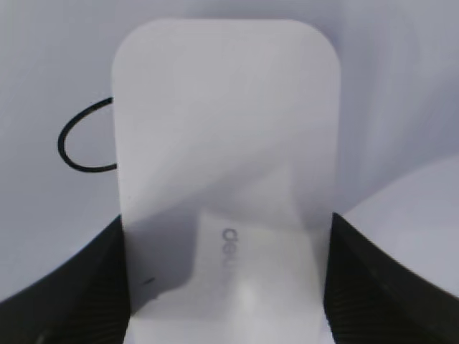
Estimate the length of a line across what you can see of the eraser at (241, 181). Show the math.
True size ≈ 6.1 cm
Edges: (118, 181), (333, 181)
Size in the image = 333 − 118 = 215 px
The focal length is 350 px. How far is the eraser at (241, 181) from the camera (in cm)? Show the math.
Depth = focal length × true size ÷ size in the image = 350 × 6.1 ÷ 215 = 9.9 cm
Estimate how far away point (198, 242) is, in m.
0.103
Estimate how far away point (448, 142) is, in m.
0.136
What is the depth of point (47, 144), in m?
0.133
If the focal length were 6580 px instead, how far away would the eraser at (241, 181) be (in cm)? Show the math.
Depth = focal length × true size ÷ size in the image = 6580 × 6.1 ÷ 215 = 186.7 cm
